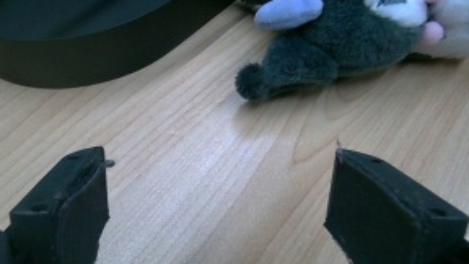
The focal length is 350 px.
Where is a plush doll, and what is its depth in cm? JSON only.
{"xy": [341, 4], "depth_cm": 15.0}
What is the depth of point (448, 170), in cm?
14.4
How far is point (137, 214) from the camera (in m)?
0.14
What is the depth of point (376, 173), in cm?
8.0
